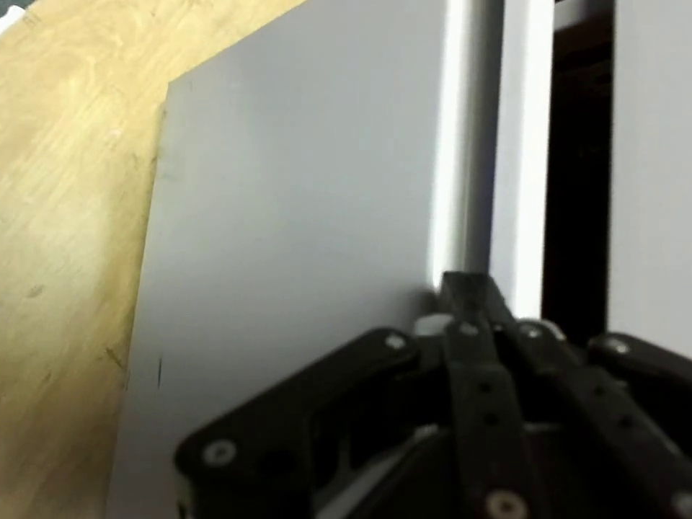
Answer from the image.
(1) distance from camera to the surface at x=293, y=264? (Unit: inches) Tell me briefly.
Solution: Relative to the camera, the surface at x=293, y=264 sits at a depth of 9.5 in.
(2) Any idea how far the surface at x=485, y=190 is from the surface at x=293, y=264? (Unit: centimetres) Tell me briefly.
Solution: As the crow flies, the surface at x=485, y=190 to the surface at x=293, y=264 is 9.6 cm.
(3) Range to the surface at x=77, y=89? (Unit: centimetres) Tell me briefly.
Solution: The distance from the camera to the surface at x=77, y=89 is 39.7 cm.
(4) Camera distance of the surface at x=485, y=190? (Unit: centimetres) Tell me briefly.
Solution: From the viewpoint of this photo, the surface at x=485, y=190 is 18.6 cm away.
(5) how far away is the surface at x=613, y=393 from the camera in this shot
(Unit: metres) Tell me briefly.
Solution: From where the picture was taken, the surface at x=613, y=393 is about 0.100 m away.
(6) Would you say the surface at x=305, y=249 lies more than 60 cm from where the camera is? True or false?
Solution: false
